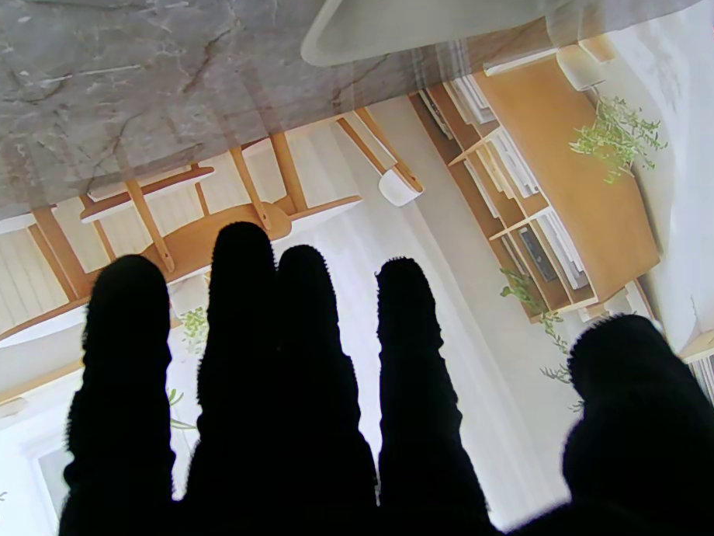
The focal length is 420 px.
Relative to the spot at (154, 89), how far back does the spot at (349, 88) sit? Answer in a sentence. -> My estimate is 17.3 cm.
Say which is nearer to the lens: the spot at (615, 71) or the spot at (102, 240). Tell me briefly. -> Going with the spot at (102, 240).
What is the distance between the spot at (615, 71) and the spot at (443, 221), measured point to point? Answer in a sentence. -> They're about 40.6 cm apart.
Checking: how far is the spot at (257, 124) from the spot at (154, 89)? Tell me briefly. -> Estimated: 17.2 cm.
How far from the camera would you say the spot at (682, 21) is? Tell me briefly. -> Close to 74.2 cm.
